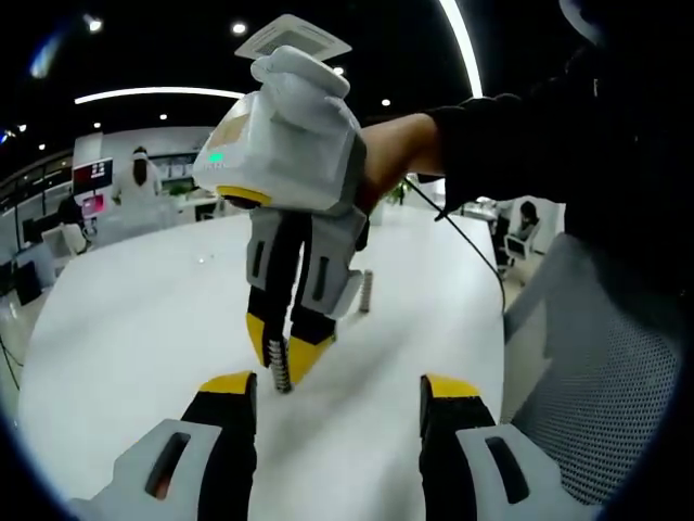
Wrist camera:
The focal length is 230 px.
Tell me which of the spring seen at (279, 364) and pixel (355, 272) sits nearer to the lens. Answer: I'd say pixel (355, 272).
Quick one: depth of pixel (316, 83)? Answer: Looks like 0.069 m.
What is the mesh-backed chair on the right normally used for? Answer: It is normally used for sitting on.
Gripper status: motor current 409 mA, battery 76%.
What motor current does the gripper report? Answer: The gripper reports a motor current of 409 mA.
I'd like the distance from the camera to pixel (438, 267). Answer: Roughly 0.495 m.
which is deeper pixel (388, 214) or pixel (247, 147) Answer: It would be pixel (388, 214).
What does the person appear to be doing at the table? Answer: Picking up small metal parts with a gripper
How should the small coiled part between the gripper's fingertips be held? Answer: Gently, without squashing or bending it
